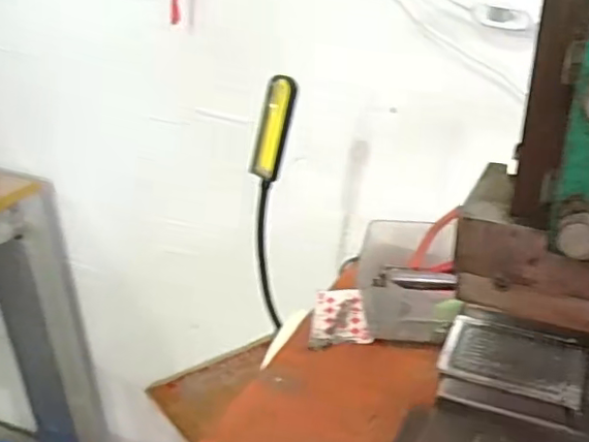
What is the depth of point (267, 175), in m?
0.514
